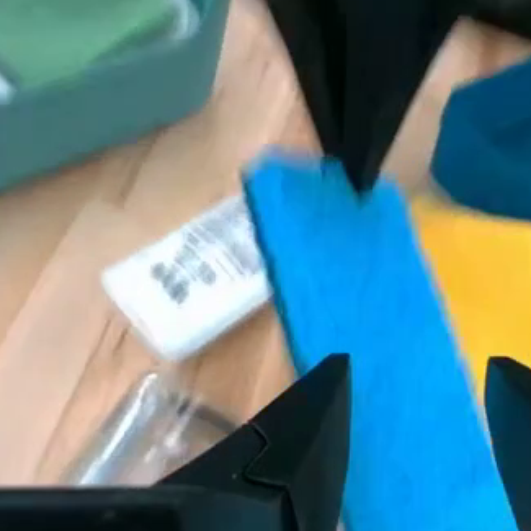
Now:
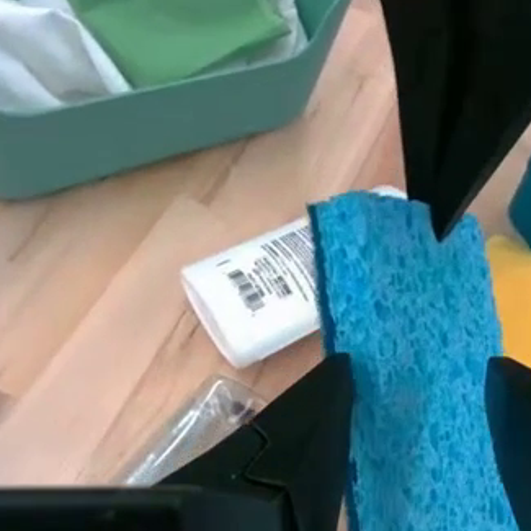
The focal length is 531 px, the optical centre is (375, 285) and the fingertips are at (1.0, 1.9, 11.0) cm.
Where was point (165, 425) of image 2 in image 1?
[102, 429]
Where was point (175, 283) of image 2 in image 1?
[97, 288]
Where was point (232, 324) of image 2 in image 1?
[160, 319]
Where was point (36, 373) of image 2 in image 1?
out of view
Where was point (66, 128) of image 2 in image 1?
out of view
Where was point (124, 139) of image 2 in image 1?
[18, 146]
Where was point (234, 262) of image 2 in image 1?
[155, 255]
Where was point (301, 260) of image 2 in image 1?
[224, 242]
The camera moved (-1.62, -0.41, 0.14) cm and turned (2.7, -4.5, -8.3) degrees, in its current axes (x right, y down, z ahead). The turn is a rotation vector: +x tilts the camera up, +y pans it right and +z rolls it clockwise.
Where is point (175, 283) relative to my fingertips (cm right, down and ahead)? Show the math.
Same point in image 1: (97, 288)
Lens distortion: small
Without the rotation = (97, 288) rotated by (-2.7, 4.5, 8.3) degrees = (149, 277)
Disparity in x = 149 − 175 = -26 px
Pixels from centre = 149 − 375 = -226 px
Depth = (focal length × move right − pixels from centre × move ahead) ÷ disparity = (531 × (-1.62) − (-226) × 0.14) ÷ (-26) = (-860.22 − (-31.64)) ÷ (-26) = -828.58 ÷ (-26) = 31.9 cm
Right of the camera = (x − centre x) × depth ÷ focal length = (175 − 375) × 31.9 ÷ 531 = -12.0 cm
Down from the camera = (y − centre y) × depth ÷ focal length = (283 − 285) × 31.9 ÷ 531 = -0.1 cm
From the fingertips = (right, down, depth) − fingertips = (-12.0, -0.1, 31.9) − (1.0, 1.9, 11.0) = (-13.0, -2.0, 20.9) cm
Would closing now pinch that exact spot? no
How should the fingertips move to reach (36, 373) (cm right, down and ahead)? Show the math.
Same point in image 1: out of view, so can't triangulate
Depth ≈ 26.5 cm
Right of the camera ≈ -17.1 cm
Down from the camera ≈ 4.4 cm
From the fingertips = (right, down, depth) − fingertips = (-17.1, 4.4, 26.5) − (1.0, 1.9, 11.0) = (-18.1, 2.5, 15.5) cm
Would closing now pinch that exact spot? no
